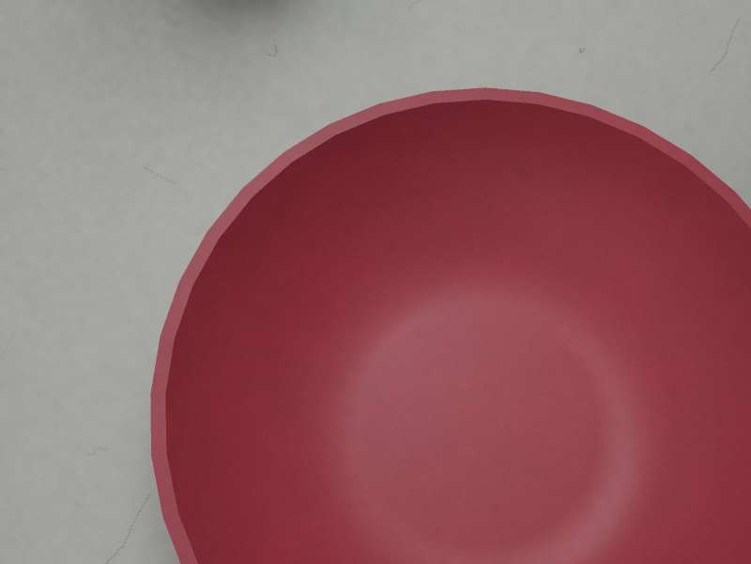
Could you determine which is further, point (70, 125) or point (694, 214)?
point (70, 125)

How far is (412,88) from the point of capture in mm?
243

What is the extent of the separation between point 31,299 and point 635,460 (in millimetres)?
151

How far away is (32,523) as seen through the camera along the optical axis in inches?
8.20

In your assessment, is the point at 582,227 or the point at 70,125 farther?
the point at 70,125

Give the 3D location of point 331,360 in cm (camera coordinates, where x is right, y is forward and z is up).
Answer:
(-1.0, 21.6, -1.9)

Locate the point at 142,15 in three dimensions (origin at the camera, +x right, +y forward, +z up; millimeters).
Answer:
(-64, 249, 73)

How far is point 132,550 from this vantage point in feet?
0.68

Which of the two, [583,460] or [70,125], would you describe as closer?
[583,460]

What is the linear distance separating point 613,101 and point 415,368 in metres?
0.09

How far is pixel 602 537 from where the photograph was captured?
0.20m

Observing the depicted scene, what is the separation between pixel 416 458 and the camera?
0.689 feet

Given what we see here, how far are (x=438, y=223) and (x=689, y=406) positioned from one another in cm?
7.2

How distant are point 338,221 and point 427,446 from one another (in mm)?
57

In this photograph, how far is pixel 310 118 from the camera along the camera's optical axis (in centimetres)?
24.0

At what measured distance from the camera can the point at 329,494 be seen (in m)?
0.21

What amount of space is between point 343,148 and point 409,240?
31mm

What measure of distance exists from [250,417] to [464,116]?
83 mm

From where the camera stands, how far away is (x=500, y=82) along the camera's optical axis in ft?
0.80

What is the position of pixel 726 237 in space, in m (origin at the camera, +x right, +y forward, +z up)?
(0.077, 0.198, 0.010)

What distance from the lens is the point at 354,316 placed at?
0.718 ft
